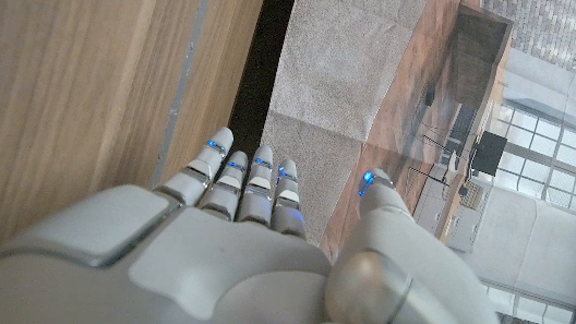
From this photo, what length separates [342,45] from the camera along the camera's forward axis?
1.501 feet

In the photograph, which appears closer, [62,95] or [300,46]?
[62,95]

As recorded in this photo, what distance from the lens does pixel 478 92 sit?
47.3 centimetres

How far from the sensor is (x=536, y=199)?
19.22 inches

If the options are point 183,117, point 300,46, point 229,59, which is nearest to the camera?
point 183,117

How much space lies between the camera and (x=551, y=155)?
486 millimetres

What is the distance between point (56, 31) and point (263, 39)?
0.40 metres

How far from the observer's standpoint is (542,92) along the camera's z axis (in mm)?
479

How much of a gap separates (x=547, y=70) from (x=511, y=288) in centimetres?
43.2

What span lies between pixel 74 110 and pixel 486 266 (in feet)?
2.23

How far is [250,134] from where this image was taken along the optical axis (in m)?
0.48

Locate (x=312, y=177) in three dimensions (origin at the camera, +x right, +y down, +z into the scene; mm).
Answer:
(48, 28, 465)

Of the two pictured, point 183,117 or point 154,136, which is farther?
point 183,117

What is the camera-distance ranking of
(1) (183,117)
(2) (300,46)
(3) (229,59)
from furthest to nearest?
(2) (300,46)
(3) (229,59)
(1) (183,117)

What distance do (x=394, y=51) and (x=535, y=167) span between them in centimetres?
37.8

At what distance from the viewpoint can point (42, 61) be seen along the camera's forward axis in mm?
113

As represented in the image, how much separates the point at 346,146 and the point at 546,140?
431mm

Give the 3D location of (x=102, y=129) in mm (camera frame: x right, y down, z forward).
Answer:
(-117, -19, 159)

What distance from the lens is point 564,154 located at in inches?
19.17

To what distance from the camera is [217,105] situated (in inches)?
15.18

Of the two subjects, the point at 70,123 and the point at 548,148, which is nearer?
the point at 70,123

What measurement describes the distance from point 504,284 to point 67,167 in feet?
2.38

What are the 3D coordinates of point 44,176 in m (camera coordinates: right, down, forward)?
(-0.124, 0.007, 0.130)
